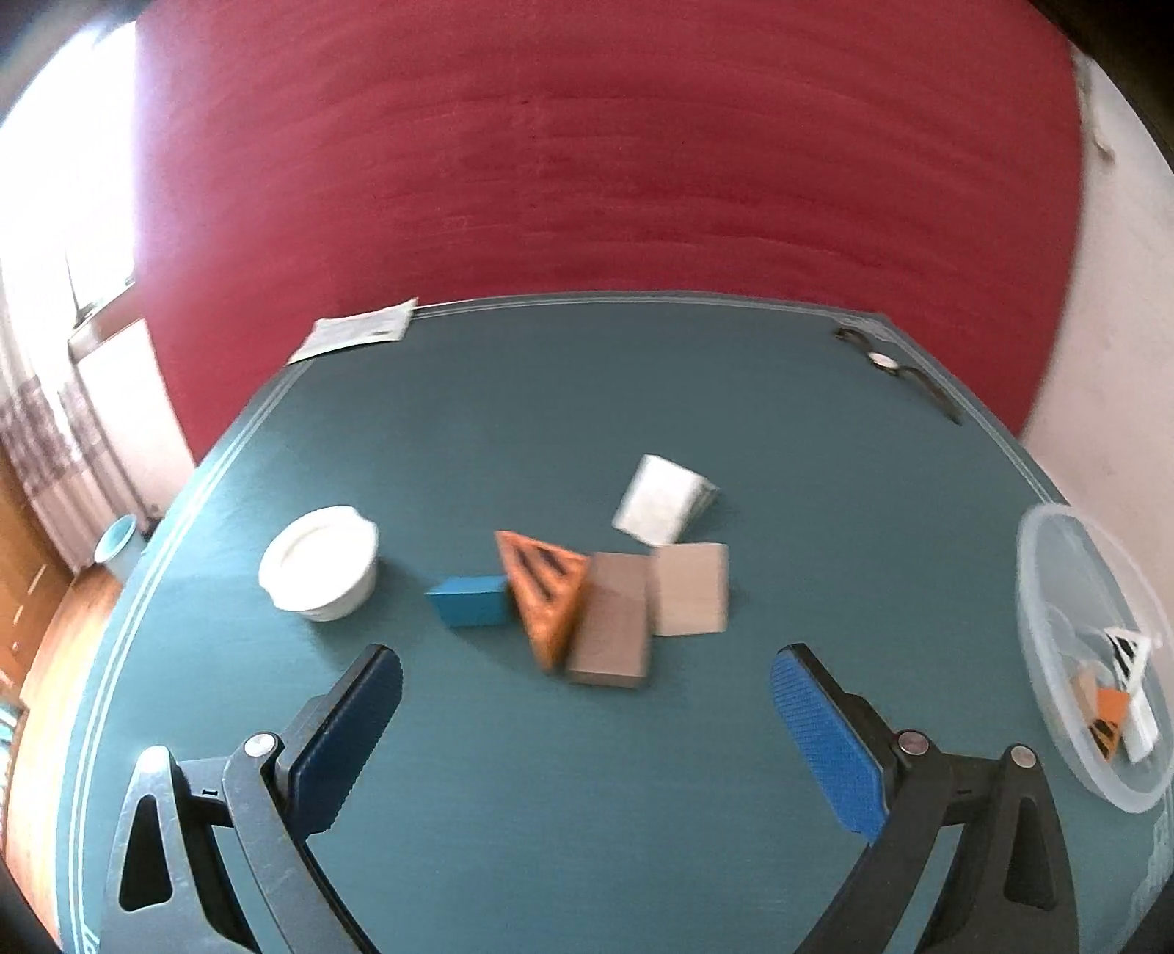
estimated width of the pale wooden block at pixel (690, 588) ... 34mm
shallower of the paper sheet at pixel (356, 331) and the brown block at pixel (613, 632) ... The brown block
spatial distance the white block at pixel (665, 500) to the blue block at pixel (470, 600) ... 104mm
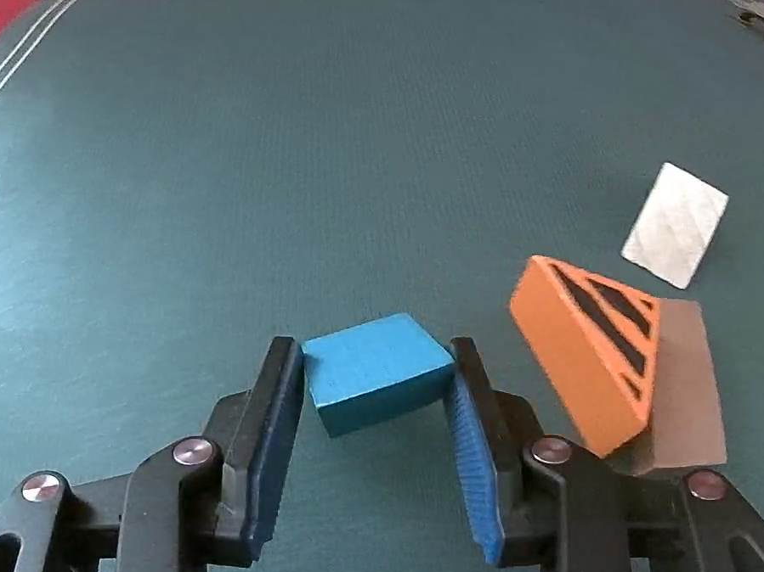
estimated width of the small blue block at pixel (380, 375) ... 31mm
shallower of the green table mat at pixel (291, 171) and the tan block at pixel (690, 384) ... The tan block
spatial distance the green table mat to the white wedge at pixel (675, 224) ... 150mm
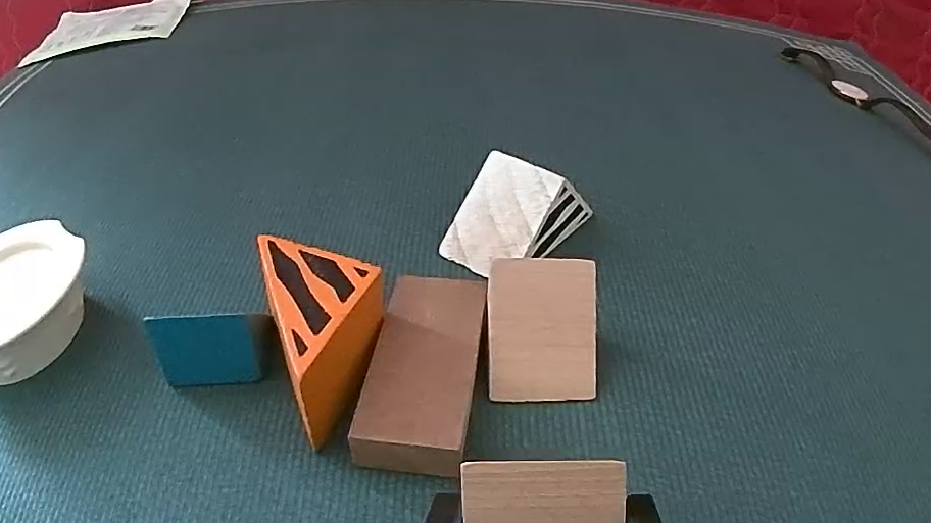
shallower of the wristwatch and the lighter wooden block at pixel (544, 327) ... The lighter wooden block
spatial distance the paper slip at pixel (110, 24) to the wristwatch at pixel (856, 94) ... 580mm
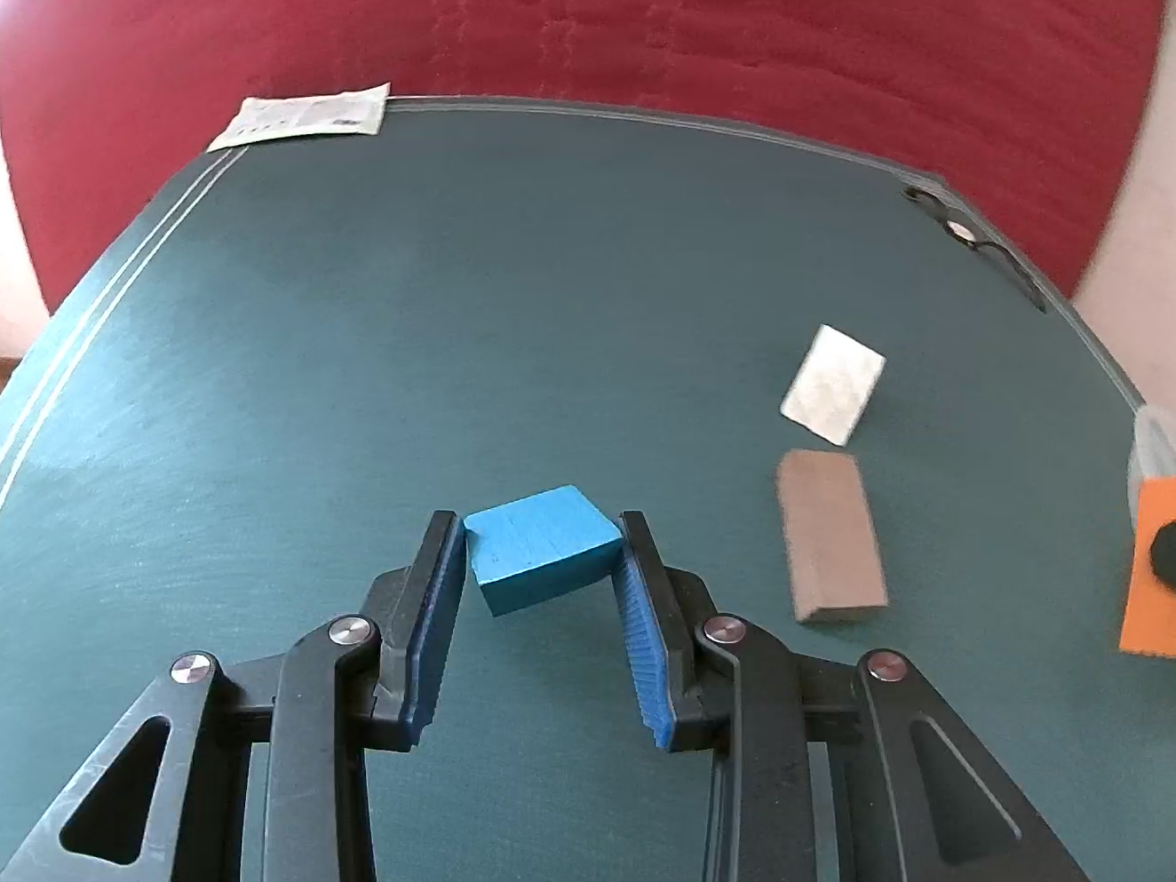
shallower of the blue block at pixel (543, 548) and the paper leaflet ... The blue block
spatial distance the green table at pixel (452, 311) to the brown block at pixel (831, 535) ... 169mm
